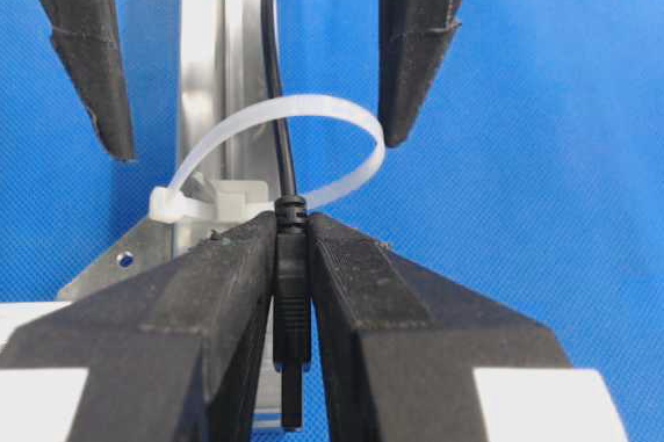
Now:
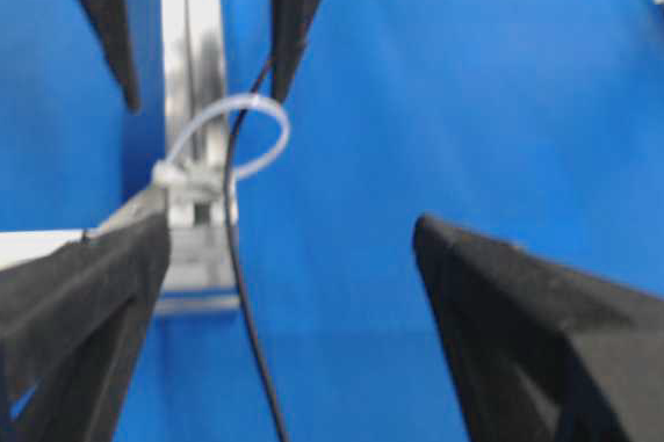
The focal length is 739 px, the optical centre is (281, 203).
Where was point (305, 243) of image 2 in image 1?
hidden
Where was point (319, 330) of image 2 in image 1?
out of view
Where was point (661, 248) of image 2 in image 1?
out of view
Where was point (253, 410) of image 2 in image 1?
out of view
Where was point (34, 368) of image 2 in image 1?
on the gripper
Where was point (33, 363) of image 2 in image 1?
on the gripper
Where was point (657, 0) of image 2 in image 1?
out of view
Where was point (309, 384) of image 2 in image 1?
out of view
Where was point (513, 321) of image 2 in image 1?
on the gripper
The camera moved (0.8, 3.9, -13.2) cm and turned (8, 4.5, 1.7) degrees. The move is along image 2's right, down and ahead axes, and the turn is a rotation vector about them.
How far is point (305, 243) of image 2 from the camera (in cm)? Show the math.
In image 1: hidden, so can't triangulate
Depth ≈ 34.1 cm
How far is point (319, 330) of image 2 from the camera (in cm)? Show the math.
In image 1: out of view, so can't triangulate
Depth ≈ 31.6 cm
